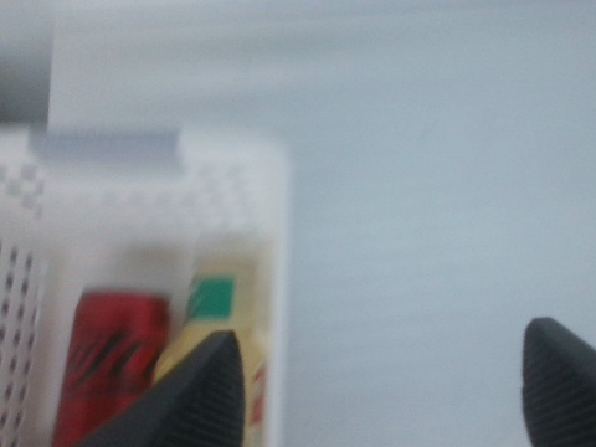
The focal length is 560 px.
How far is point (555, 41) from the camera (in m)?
0.50
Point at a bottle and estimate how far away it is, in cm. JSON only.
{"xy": [225, 302], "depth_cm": 34.6}
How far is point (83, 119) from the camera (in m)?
0.46
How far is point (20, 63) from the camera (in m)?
0.50
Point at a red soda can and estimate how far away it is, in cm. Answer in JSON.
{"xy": [119, 329], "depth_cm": 33.0}
